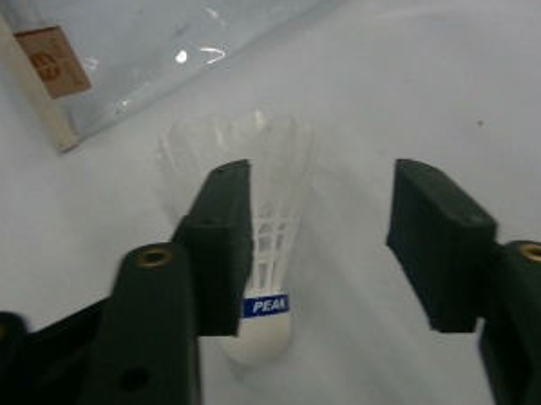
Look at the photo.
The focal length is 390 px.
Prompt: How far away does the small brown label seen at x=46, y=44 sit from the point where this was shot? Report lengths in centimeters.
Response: about 15.8 centimeters

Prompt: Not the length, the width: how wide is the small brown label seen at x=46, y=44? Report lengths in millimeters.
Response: about 17 millimeters

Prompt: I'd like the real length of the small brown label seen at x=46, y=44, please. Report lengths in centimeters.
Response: about 3.0 centimeters

